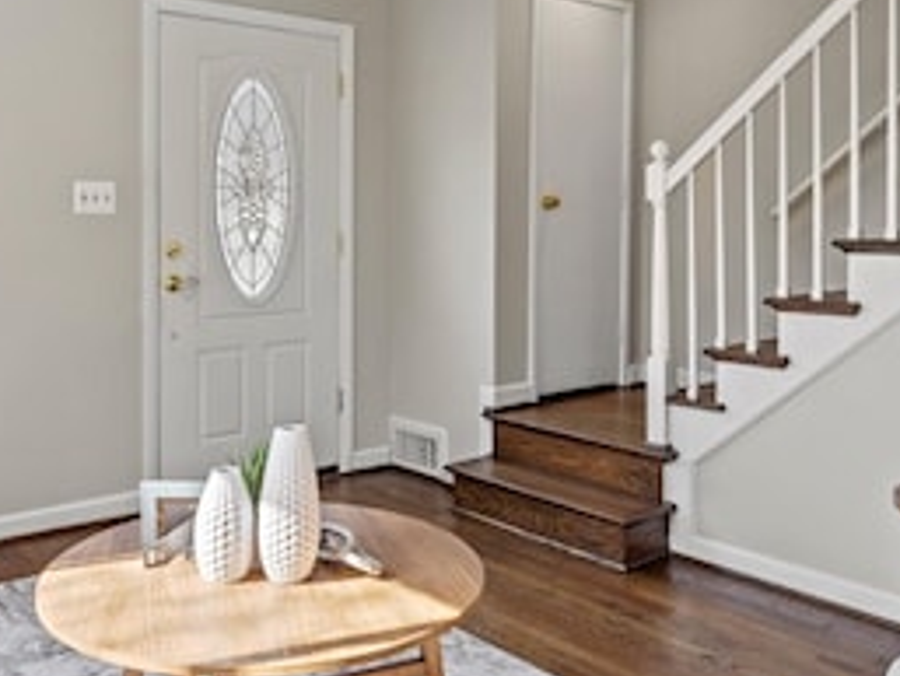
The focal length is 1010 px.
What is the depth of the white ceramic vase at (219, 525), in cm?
214.3
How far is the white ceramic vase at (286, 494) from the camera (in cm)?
214.1
